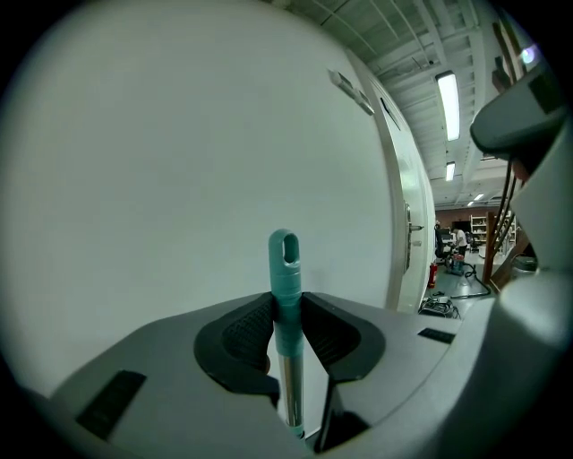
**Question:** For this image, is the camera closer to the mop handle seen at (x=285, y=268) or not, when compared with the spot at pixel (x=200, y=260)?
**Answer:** Yes.

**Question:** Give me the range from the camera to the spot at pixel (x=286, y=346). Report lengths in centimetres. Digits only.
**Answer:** 9

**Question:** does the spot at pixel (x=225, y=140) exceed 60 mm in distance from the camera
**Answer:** Yes.

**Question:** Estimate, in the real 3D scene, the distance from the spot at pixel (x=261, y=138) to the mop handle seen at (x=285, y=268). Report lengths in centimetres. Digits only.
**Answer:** 16

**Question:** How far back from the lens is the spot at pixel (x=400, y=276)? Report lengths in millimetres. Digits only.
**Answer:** 389

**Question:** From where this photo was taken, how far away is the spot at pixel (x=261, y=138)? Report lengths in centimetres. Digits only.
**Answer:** 15

